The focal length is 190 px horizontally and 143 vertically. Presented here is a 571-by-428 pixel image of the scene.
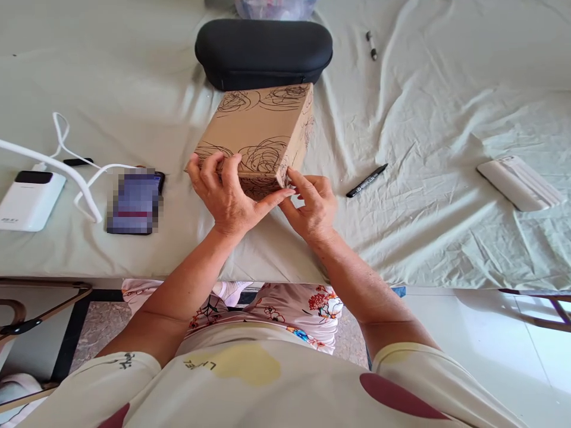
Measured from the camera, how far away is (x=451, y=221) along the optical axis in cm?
42.5

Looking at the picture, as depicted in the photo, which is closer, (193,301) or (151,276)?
(193,301)

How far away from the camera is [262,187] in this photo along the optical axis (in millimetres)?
275

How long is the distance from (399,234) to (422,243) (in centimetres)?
4.5

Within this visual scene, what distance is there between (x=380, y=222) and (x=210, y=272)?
33.1cm

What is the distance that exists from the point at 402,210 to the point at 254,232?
29.5 cm

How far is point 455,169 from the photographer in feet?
1.545

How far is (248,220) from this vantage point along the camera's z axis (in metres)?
0.263

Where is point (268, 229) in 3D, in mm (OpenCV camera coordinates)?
(-34, 38, 346)

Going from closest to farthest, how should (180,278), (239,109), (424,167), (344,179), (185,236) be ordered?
(180,278)
(239,109)
(185,236)
(344,179)
(424,167)

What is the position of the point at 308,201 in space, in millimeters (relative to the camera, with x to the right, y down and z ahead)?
(30, -22, 265)

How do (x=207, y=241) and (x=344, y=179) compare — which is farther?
(x=344, y=179)

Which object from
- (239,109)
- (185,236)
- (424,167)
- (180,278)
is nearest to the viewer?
(180,278)

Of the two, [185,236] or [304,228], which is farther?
[185,236]

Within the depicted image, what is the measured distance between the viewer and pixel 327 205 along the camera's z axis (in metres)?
0.271

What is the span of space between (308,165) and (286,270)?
282 mm

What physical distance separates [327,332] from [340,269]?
0.736ft

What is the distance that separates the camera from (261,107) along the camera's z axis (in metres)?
0.275

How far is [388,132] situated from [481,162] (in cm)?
20.9

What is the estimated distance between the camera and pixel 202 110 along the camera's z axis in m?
0.414

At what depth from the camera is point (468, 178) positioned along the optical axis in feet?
1.544

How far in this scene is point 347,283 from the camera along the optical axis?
0.309 metres

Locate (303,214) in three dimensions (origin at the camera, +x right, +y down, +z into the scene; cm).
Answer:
(2.4, 0.1, 27.8)
